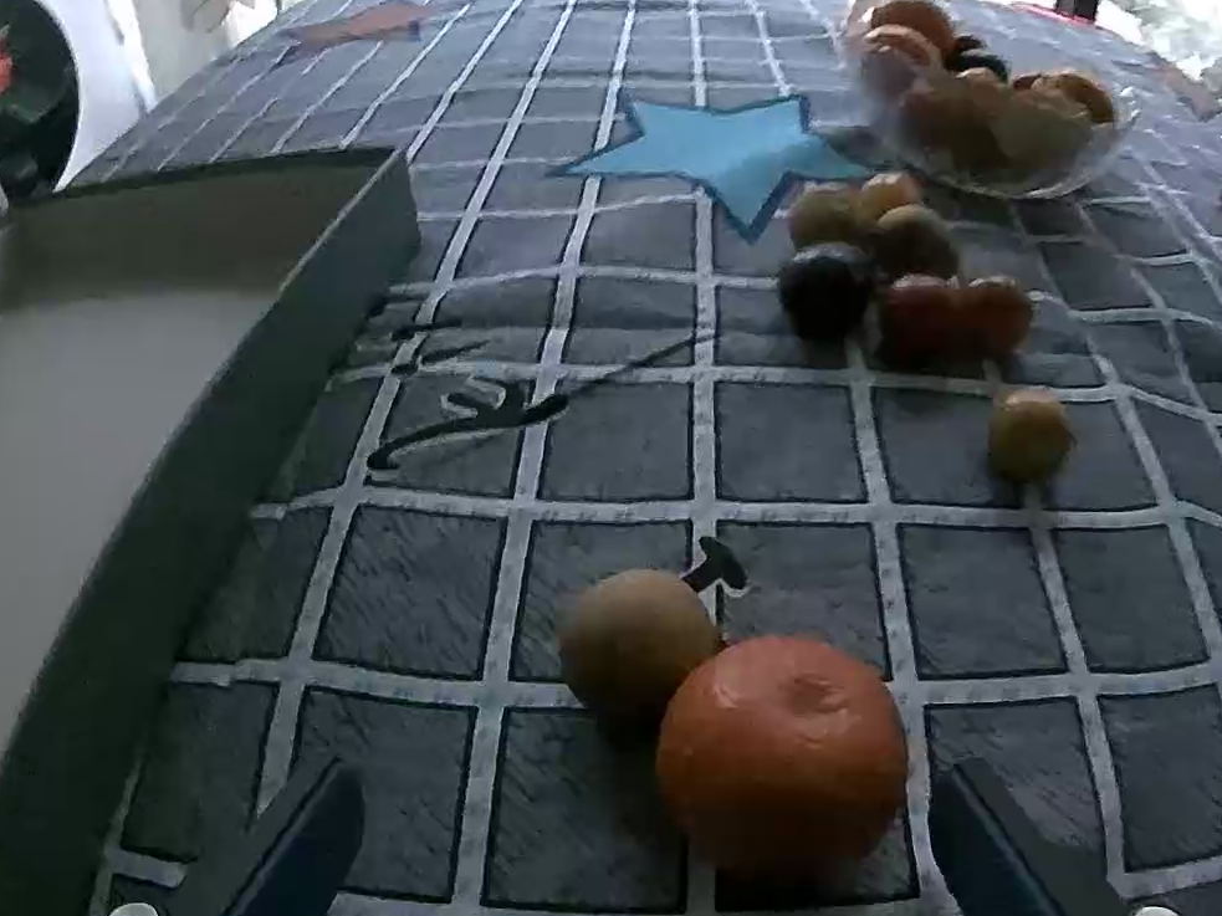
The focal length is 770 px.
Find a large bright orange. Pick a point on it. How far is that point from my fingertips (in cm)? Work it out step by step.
Where the fingertips would meet: pixel (643, 751), depth ≈ 13.1 cm
Large bright orange: pixel (783, 736), depth ≈ 9.9 cm
Forward = object depth - fingertip depth = 9.9 - 13.1 = -3.2 cm
Right of the fingertips ≈ 1.9 cm
Down from the fingertips ≈ -1.0 cm
Distance = √(forward² + right² + down²) = √((-3.2)² + 1.9² + (-1.0)²) = 3.9 cm
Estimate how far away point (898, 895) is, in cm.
11.4
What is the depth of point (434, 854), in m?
0.119
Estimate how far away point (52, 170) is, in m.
1.028
